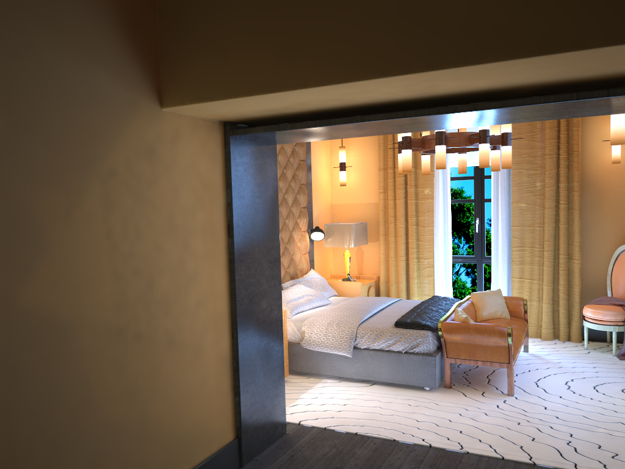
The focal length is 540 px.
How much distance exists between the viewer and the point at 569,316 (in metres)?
6.32

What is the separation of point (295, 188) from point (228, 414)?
3625 millimetres

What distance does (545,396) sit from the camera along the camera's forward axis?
4.57 m

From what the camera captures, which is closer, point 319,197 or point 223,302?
point 223,302

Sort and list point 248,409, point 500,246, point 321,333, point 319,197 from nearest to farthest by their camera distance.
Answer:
point 248,409, point 321,333, point 500,246, point 319,197

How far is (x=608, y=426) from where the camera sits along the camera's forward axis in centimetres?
392

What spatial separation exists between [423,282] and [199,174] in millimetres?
4548

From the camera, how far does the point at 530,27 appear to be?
204cm

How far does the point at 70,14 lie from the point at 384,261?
544 centimetres

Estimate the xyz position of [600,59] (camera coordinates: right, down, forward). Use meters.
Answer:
(1.12, -0.72, 2.11)

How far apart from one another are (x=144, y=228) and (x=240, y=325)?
1.00 m

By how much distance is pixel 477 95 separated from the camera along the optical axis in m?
2.75

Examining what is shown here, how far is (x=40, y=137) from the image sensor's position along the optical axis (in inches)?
87.0

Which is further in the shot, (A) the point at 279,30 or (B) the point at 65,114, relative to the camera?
(A) the point at 279,30

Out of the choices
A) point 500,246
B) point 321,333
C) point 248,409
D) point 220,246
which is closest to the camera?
point 220,246

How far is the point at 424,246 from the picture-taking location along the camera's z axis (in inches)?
276

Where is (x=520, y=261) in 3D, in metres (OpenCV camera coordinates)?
(2.50, 0.19, 6.51)

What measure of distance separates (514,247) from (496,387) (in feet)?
7.45

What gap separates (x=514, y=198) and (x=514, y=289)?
1.11 meters

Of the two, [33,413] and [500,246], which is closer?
[33,413]

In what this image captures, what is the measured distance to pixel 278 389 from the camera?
3.88 m

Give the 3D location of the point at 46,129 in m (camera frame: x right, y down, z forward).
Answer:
(-1.10, -0.48, 2.23)

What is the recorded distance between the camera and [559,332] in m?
6.36
